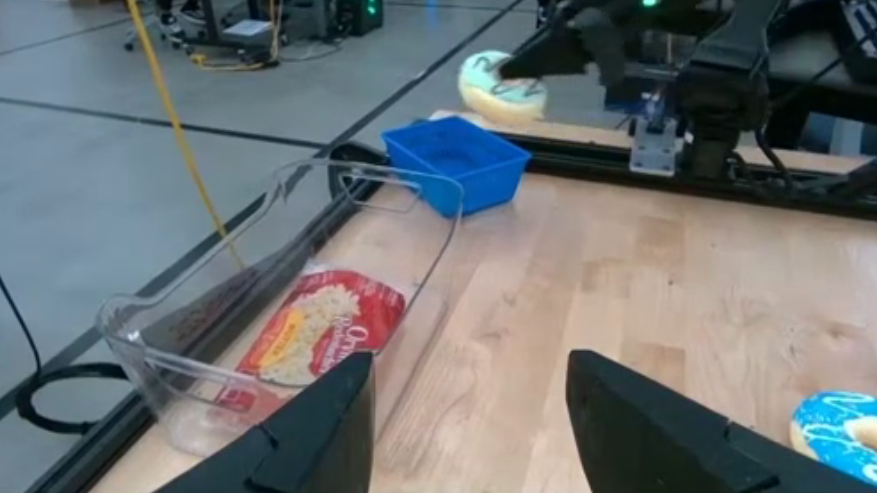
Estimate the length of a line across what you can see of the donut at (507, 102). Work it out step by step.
Physical size ≈ 8.3 cm
Opposite edges: (465, 61), (534, 120)
Size in pixels = √((534 − 465)² + (120 − 61)²) = 91 px
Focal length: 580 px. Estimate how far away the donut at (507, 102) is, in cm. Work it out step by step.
Distance = focal length × physical size ÷ size in pixels = 580 × 8.3 ÷ 91 = 52.9 cm
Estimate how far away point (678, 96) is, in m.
0.63
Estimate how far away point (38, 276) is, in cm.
199.2
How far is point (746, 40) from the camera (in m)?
0.57
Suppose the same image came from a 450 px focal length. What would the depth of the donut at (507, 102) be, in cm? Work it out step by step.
Distance = focal length × physical size ÷ size in pixels = 450 × 8.3 ÷ 91 = 41.0 cm
